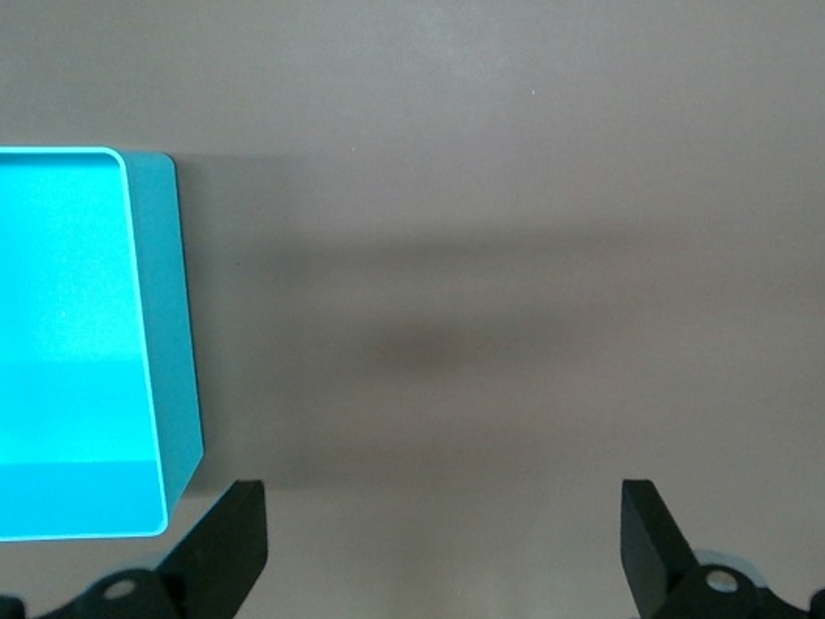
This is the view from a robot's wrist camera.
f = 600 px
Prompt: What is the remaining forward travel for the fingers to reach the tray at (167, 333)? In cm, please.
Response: Around 34.1 cm forward.

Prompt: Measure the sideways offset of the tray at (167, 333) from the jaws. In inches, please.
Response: It comes to 10.2 in to the left.

